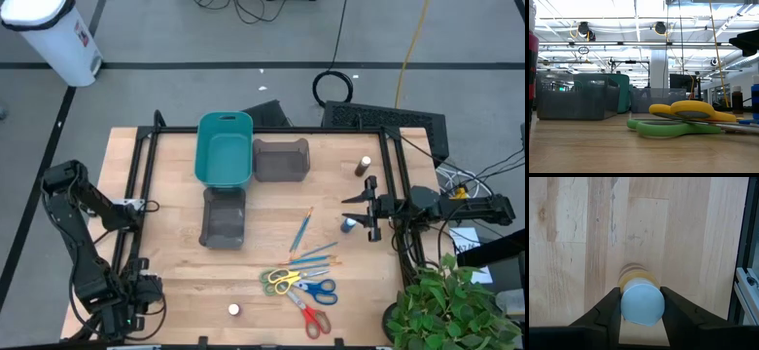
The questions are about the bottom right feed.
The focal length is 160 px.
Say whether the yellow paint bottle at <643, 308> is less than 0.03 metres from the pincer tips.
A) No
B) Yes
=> B
